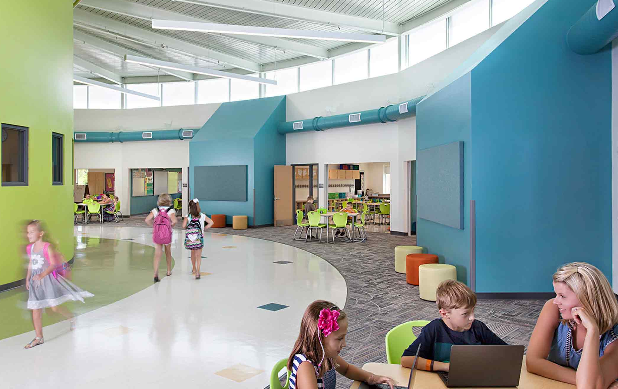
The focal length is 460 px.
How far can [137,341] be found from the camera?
404cm

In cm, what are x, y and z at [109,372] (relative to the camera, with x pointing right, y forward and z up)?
(-147, 335, -131)

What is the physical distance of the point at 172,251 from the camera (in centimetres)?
960

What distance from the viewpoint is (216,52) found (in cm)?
1469

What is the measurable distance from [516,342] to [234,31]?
6.95 m

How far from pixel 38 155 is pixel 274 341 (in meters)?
4.79

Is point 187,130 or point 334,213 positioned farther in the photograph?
point 187,130

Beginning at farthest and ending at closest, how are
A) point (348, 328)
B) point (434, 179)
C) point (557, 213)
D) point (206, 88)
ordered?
point (206, 88) → point (434, 179) → point (557, 213) → point (348, 328)

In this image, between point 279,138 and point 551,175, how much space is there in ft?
34.5

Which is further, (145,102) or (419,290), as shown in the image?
(145,102)

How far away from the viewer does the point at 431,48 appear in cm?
1168

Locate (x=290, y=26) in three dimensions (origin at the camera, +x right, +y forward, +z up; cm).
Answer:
(-52, 1272, 461)

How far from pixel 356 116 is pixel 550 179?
754 cm

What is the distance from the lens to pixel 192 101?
57.4 feet

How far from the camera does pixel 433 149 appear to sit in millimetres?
7216

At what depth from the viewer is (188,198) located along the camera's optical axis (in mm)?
16870

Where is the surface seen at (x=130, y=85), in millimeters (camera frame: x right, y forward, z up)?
(-7041, 17974, 4310)

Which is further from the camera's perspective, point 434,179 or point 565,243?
point 434,179

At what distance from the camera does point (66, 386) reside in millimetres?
3095

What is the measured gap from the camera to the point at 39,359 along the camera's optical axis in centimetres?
360

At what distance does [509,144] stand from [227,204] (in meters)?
10.6

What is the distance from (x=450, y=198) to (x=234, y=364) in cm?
395

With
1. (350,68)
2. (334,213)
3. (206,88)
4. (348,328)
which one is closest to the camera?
(348,328)
